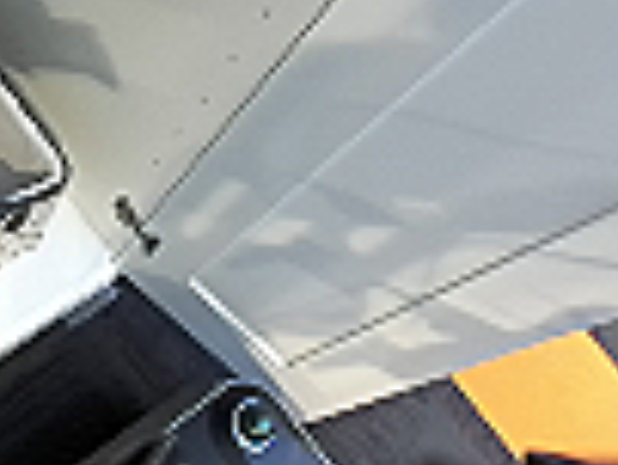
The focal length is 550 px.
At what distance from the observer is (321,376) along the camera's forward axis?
76.7 centimetres

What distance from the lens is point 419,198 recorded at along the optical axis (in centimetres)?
53.9

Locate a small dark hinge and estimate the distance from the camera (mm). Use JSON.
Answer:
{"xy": [137, 223], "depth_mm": 738}

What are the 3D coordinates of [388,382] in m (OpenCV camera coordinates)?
(0.099, 0.191, 0.714)

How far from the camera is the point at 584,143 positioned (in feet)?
1.481

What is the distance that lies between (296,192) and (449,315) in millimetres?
209

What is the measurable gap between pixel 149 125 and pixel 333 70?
24.8 cm

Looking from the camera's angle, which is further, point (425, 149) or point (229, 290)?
point (229, 290)

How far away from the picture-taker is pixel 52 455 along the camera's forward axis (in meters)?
0.735

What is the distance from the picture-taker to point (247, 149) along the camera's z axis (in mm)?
587

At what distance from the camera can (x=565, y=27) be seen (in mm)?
410

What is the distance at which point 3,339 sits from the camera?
27.02 inches

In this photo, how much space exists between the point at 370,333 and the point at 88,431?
0.446 meters

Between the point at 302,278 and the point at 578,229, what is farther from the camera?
the point at 302,278

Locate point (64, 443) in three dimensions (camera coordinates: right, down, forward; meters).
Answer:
(-0.350, 0.303, 0.750)

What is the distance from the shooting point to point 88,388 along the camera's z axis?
80.6 centimetres

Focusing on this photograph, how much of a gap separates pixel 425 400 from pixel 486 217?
0.790 m
